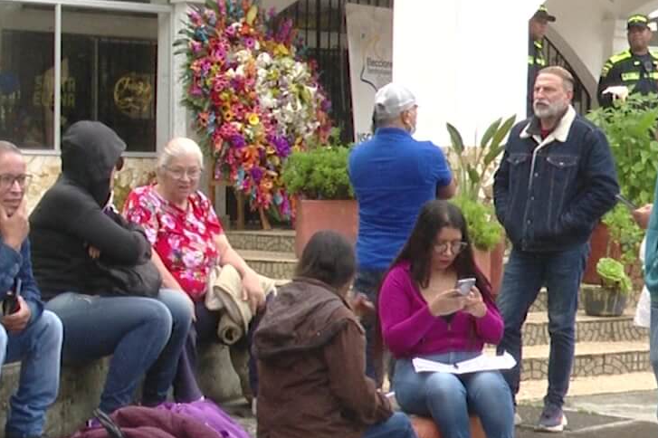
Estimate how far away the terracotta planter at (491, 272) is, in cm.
1073.4
